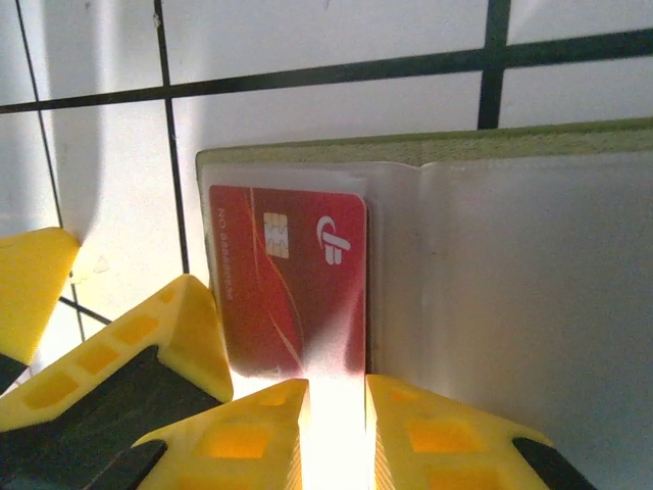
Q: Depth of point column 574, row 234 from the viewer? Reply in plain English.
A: The z-distance from the camera to point column 574, row 234 is 6.9 cm.
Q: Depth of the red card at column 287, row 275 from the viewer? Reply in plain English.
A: The z-distance from the camera to the red card at column 287, row 275 is 10.3 cm.
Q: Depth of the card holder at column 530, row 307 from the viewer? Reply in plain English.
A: The z-distance from the camera to the card holder at column 530, row 307 is 7.6 cm.
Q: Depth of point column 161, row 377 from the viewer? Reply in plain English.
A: The z-distance from the camera to point column 161, row 377 is 10.0 cm.
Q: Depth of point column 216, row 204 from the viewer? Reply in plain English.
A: The z-distance from the camera to point column 216, row 204 is 11.2 cm.
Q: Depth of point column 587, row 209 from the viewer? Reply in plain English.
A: The z-distance from the camera to point column 587, row 209 is 6.7 cm.
